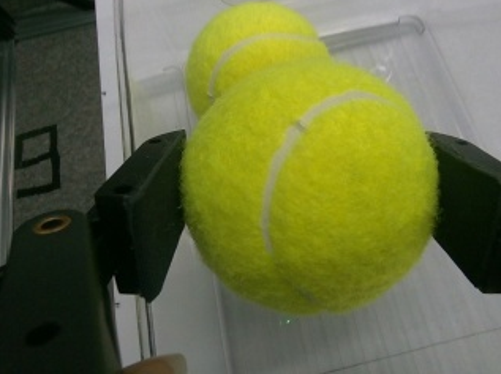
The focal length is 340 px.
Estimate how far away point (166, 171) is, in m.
0.088
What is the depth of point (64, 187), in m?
0.917
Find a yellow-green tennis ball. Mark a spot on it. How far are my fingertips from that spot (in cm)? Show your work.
Where the fingertips would meet: pixel (296, 169), depth ≈ 10.8 cm
Yellow-green tennis ball: pixel (259, 35), depth ≈ 13.0 cm
Forward = object depth − fingertip depth = 13.0 − 10.8 = 2.2 cm
Right of the fingertips ≈ -1.3 cm
Down from the fingertips ≈ -5.2 cm
Distance = √(forward² + right² + down²) = √(2.2² + (-1.3)² + (-5.2)²) = 5.8 cm
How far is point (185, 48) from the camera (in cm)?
21.4
